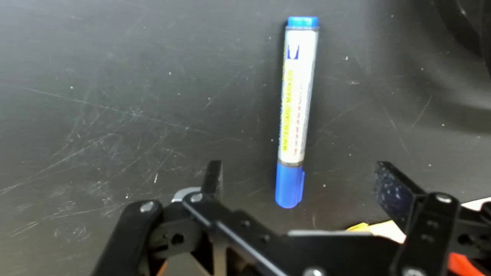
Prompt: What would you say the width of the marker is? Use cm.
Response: 1.8 centimetres or so.

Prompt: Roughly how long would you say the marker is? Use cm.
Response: My estimate is 12.8 centimetres.

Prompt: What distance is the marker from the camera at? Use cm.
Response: Close to 17.0 centimetres.

